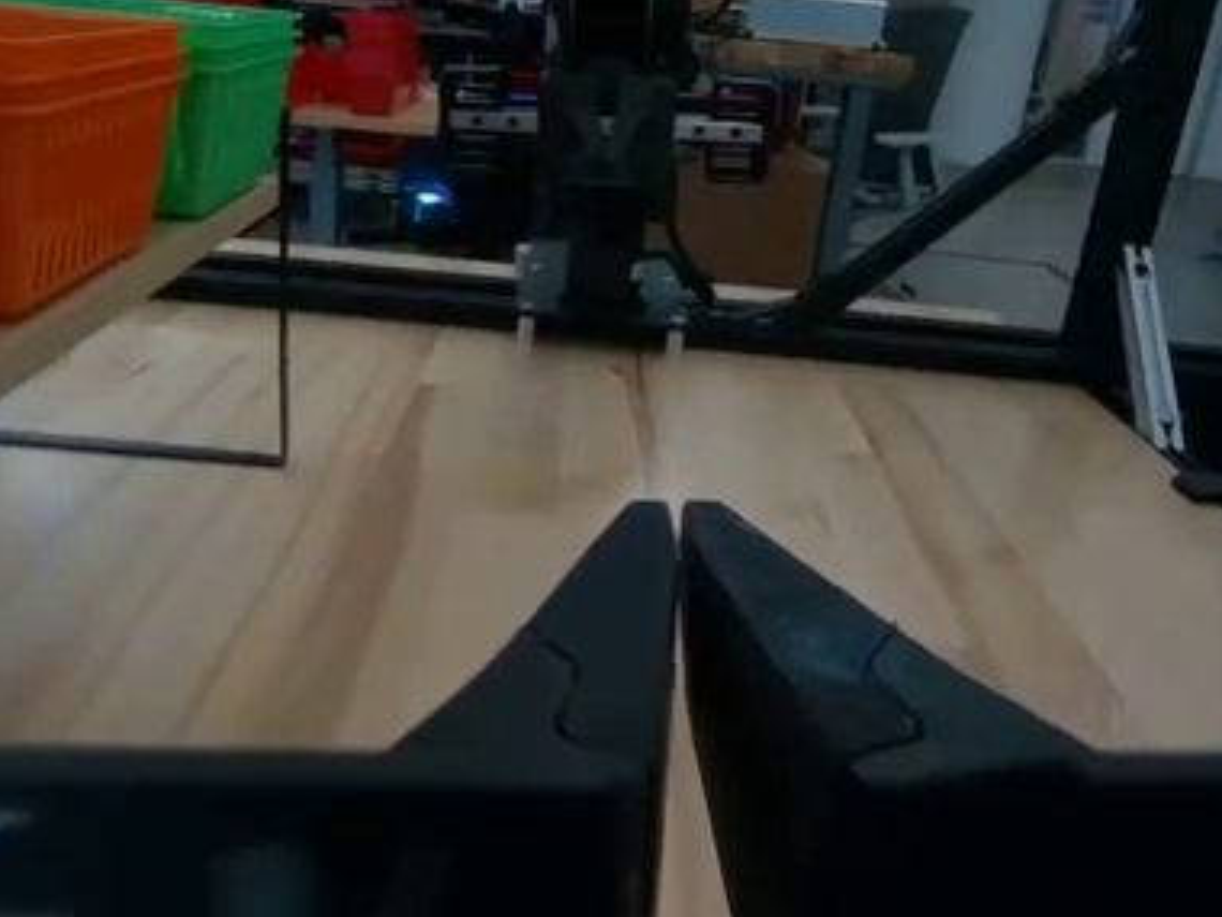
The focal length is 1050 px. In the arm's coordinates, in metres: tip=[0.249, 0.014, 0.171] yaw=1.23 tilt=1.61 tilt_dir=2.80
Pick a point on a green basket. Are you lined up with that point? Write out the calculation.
Green basket: at (236, 40)
Spot straight below the gripper: below the image
Error right in the image ≈ -0.144 m
Error up in the image ≈ 0.292 m
Image right, in the arm's axes = (cos(yaw), sin(yaw)) = (cos(1.23), sin(1.23)) = (0.334, 0.942)
Image up, in the arm's axes = (-sin(yaw), cos(yaw)) = (-0.942, 0.334)
Move = error right × image right + error up × image up = -0.144 × (0.334, 0.942) + 0.292 × (-0.942, 0.334) = (-0.323, -0.038) m
Goal = tip + move = (0.249, 0.014) + (-0.323, -0.038) = (-0.074, -0.024) m
Distance to move = √((-0.323)² + (-0.038)²) = 0.325 m
Lined up (within 0.02 m)? 0.325 ≥ 0.02, so no
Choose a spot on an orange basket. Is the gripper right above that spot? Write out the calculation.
Orange basket: at (49, 88)
Spot straight below the gripper: below the image
Error right in the image ≈ -0.148 m
Error up in the image ≈ 0.167 m
Image right, in the arm's axes = (cos(yaw), sin(yaw)) = (cos(1.23), sin(1.23)) = (0.334, 0.942)
Image up, in the arm's axes = (-sin(yaw), cos(yaw)) = (-0.942, 0.334)
Move = error right × image right + error up × image up = -0.148 × (0.334, 0.942) + 0.167 × (-0.942, 0.334) = (-0.207, -0.084) m
Goal = tip + move = (0.249, 0.014) + (-0.207, -0.084) = (0.042, -0.070) m
Distance to move = √((-0.207)² + (-0.084)²) = 0.223 m
Lined up (within 0.02 m)? 0.223 ≥ 0.02, so no
